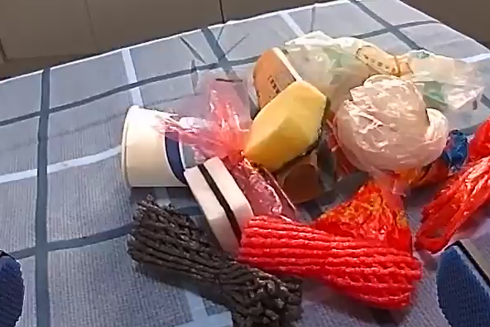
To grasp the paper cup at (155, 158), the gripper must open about 4.9 cm.
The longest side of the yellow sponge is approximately 6.7 cm.
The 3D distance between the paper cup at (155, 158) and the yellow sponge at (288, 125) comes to 10.5 cm.
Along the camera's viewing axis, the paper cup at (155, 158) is 37.6 cm out.
